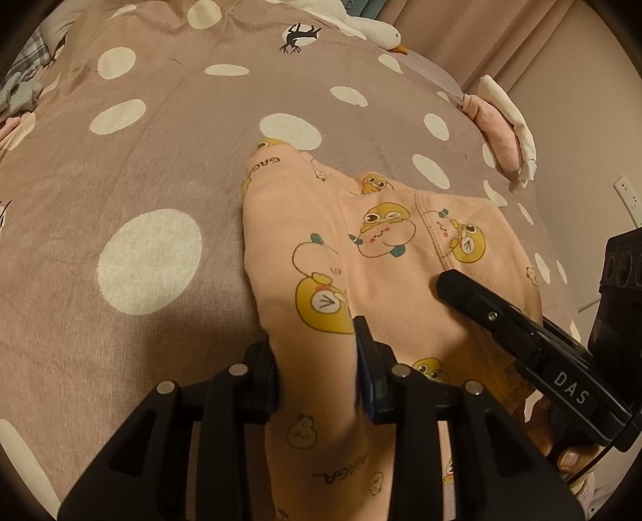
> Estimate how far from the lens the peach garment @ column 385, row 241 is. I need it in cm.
about 14.6 cm
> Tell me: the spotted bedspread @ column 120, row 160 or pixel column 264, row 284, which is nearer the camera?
pixel column 264, row 284
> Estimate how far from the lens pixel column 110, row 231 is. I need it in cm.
about 11.0 cm
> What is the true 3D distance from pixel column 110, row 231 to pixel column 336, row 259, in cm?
about 13.9 cm
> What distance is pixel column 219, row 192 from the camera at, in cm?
about 15.5 cm
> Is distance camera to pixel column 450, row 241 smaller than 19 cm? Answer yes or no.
yes
